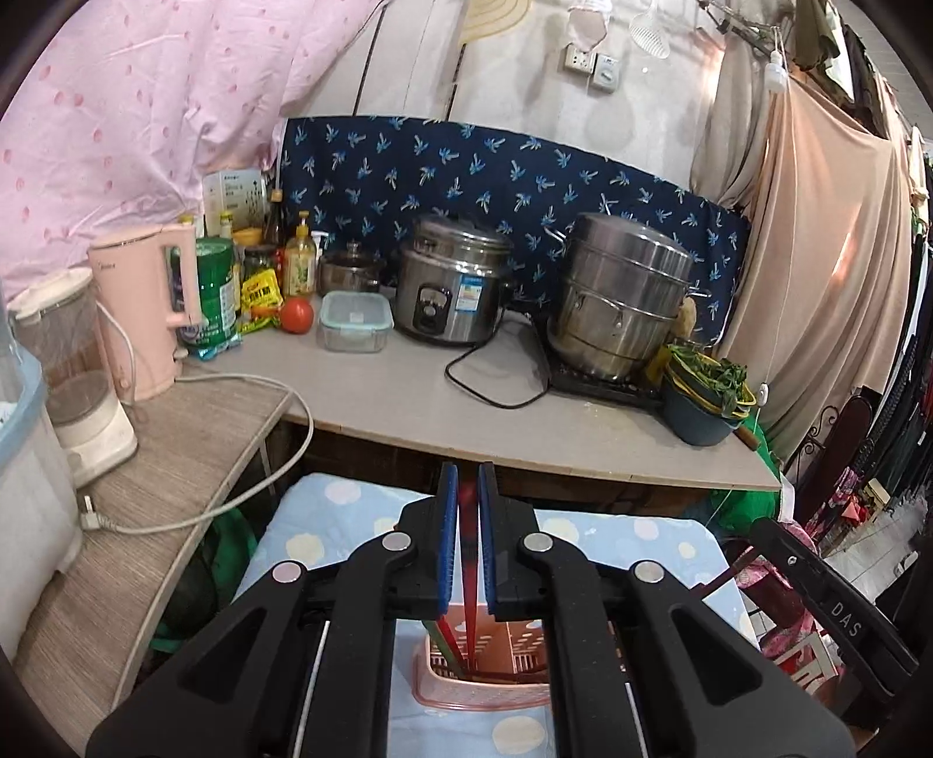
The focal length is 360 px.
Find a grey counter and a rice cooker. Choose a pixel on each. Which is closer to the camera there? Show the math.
Grey counter: pixel (409, 397), depth: about 60.8 cm
Rice cooker: pixel (449, 286), depth: about 70.9 cm
Comparison: 60.8 < 70.9
Closer: grey counter
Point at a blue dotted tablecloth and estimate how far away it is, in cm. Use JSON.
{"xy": [327, 519], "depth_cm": 40.5}
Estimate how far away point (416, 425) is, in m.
0.548
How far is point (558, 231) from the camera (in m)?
0.928
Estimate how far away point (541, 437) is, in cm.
59.2
